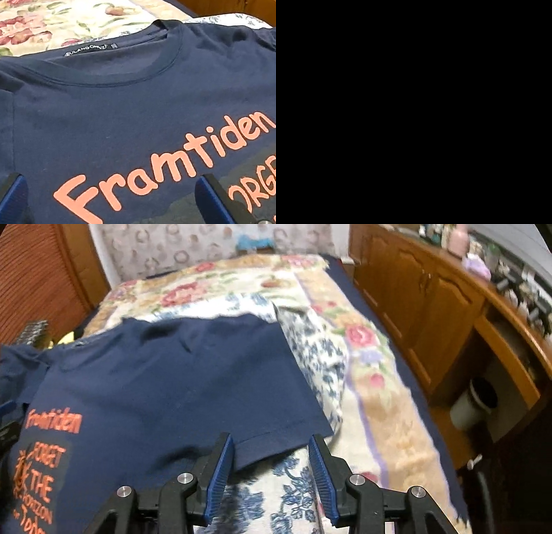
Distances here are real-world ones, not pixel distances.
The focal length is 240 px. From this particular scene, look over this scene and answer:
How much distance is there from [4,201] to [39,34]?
0.846 metres

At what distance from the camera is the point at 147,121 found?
19.1 centimetres

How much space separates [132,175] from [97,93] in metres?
0.081

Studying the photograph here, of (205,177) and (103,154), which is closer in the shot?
(205,177)

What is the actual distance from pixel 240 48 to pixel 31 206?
29.3 cm

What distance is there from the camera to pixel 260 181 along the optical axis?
0.162 m

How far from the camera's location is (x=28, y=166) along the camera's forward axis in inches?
5.81

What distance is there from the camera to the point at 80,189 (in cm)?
14.5

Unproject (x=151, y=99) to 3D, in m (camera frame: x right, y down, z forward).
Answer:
(0.011, -0.011, 0.208)

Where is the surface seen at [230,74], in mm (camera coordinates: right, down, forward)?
(102, -41, 250)

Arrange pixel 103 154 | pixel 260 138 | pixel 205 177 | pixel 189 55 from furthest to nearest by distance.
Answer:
pixel 189 55 > pixel 260 138 > pixel 103 154 > pixel 205 177

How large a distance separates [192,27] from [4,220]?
295 millimetres

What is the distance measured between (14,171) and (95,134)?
0.212 feet

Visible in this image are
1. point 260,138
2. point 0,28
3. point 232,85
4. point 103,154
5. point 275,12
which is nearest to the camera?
point 103,154

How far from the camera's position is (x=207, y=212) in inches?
3.81

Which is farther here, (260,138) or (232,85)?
(232,85)

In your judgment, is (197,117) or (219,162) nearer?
(219,162)

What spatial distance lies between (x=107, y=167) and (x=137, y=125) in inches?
1.71

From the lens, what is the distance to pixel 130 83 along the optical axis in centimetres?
22.0

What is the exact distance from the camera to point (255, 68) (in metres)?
0.265

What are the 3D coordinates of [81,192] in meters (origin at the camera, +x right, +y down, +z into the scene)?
(-0.035, 0.051, 0.143)

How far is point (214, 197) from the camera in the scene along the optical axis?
0.092m

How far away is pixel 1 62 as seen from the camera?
0.660ft
